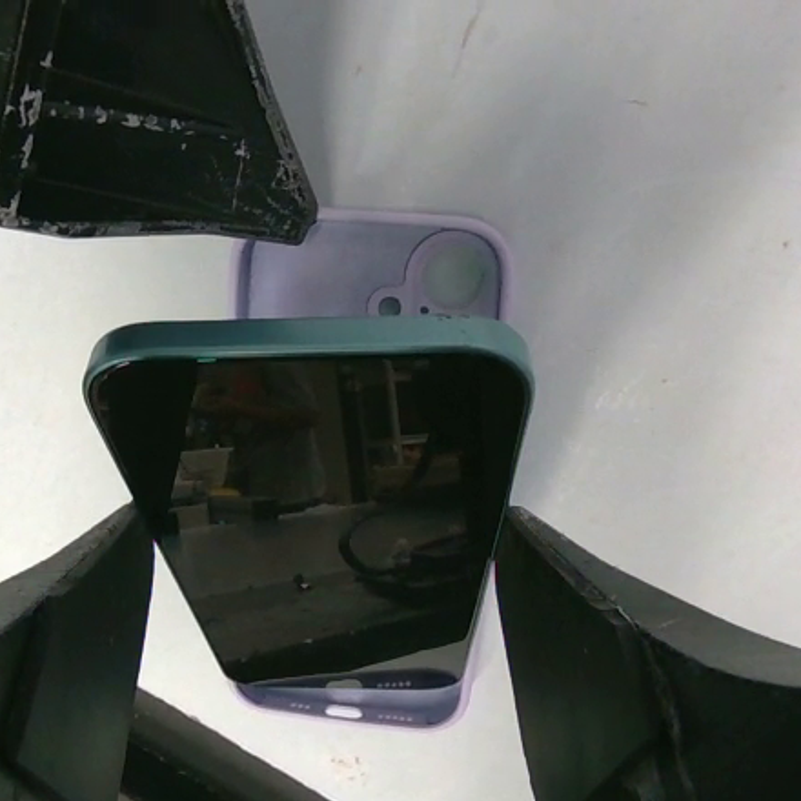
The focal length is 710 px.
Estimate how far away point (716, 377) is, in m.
0.189
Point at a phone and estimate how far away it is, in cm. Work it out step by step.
Pixel: (363, 263)
Endpoints: (233, 263), (510, 265)
Size in pixels = √((510 - 233)² + (265 - 263)²) = 277 px
Real size ≈ 7.6 cm
Depth = focal length · real size / size in pixels = 710 · 7.6 / 277 = 19.5 cm
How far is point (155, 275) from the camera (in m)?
0.205
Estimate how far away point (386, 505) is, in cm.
13.4
